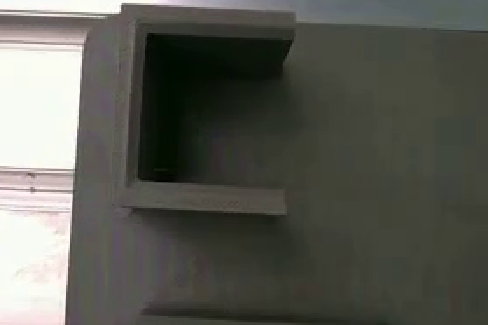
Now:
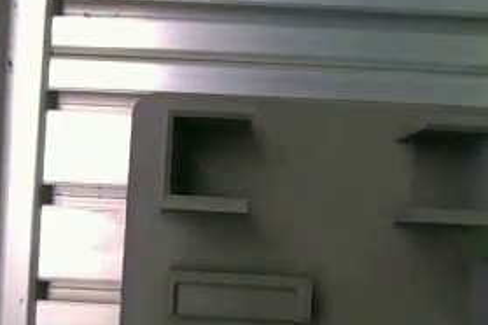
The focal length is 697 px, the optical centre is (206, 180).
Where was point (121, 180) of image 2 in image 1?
[65, 163]
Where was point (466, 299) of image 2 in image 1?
out of view
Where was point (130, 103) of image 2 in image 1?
[78, 35]
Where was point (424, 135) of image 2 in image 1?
out of view
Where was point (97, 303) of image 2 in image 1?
out of view
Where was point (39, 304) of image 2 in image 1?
out of view
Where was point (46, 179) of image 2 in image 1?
out of view
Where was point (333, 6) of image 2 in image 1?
out of view
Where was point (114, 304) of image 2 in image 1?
out of view
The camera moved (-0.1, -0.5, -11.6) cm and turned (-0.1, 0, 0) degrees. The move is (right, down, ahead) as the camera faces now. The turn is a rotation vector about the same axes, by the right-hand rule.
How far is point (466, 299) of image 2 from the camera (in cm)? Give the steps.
In image 1: out of view, so can't triangulate
Estimated depth ≈ 28.2 cm
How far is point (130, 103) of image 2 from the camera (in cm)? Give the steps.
In image 1: (78, 35)
Lens distortion: small
Without the rotation = (78, 35) rotated by (0.1, 0, 0) degrees = (78, 34)
Shift in y = 34 − 103 = -69 px
Pixels from centre = 34 − 180 = -146 px
Depth = (focal length × move down − pixels from centre × move ahead) ÷ shift = (697 × (-0.5) − (-146) × (-11.6)) ÷ (-69) = (-348.5 − 1693.6) ÷ (-69) = -2042.1 ÷ (-69) = 29.6 cm
